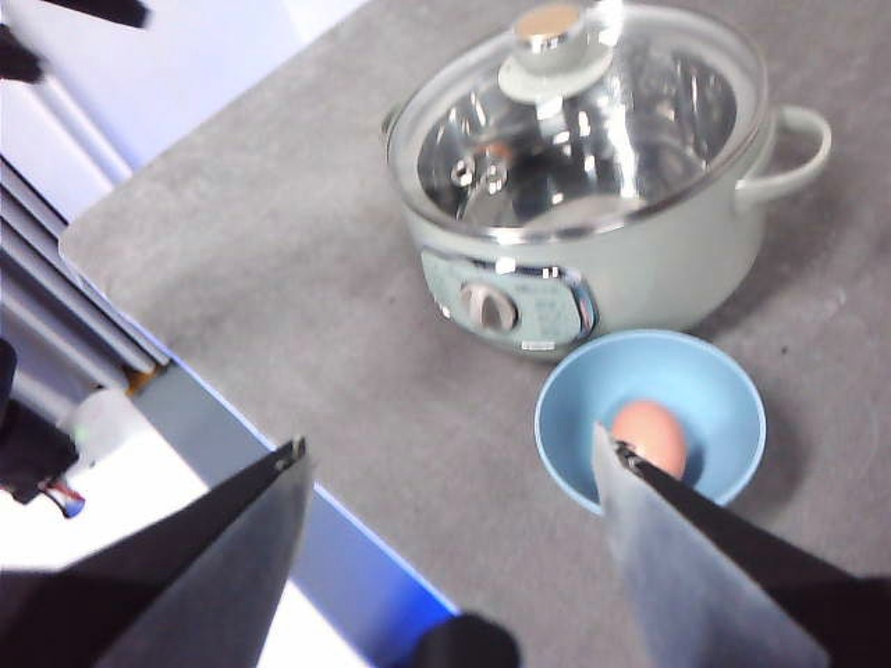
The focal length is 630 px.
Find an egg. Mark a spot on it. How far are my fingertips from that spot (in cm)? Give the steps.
Where the fingertips would meet: at (456, 453), depth ≈ 13.4 cm
Egg: at (649, 437), depth ≈ 35.4 cm
Forward = object depth − fingertip depth = 35.4 − 13.4 = 22.0 cm
Right of the fingertips ≈ 10.9 cm
Down from the fingertips ≈ 3.4 cm
Total distance = √(forward² + right² + down²) = √(22.0² + 10.9² + 3.4²) = 24.8 cm
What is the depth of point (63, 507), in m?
0.481
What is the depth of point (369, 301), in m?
0.540
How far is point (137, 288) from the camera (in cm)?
63.6
